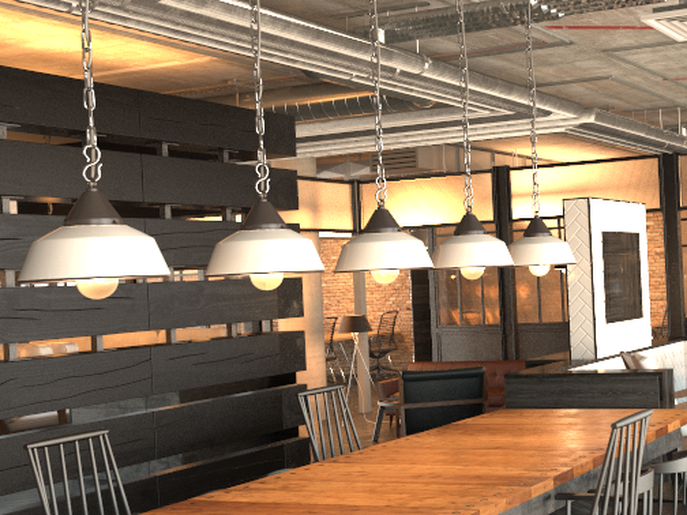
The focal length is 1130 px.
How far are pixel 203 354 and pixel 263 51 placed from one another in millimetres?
2337

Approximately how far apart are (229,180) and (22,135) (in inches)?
71.5

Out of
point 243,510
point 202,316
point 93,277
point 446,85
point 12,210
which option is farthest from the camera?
point 12,210

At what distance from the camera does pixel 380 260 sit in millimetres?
4014

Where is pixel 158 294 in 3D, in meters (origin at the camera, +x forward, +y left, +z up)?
(7.29, 1.07, -0.23)

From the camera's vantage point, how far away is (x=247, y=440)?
7.96m

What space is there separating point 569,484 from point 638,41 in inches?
171

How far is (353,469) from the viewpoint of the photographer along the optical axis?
4.52 metres

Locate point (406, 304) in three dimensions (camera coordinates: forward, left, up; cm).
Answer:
(1889, -107, -78)

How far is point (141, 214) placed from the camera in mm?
8904

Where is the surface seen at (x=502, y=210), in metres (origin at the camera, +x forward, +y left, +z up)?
(12.60, -1.77, 0.52)

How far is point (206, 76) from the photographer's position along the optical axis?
8.83 metres

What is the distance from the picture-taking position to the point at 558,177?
1221cm

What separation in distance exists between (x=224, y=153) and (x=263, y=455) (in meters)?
2.07

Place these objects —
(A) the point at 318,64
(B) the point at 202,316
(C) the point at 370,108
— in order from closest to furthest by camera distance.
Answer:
(A) the point at 318,64, (B) the point at 202,316, (C) the point at 370,108

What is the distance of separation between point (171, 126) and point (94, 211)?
449 cm

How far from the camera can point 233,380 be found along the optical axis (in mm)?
7795

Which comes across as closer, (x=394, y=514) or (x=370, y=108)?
(x=394, y=514)

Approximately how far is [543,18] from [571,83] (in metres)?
3.40

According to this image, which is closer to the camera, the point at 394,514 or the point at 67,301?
the point at 394,514

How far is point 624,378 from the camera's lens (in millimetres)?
7422

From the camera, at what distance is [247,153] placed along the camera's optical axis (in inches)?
322

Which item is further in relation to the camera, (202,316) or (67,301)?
(202,316)
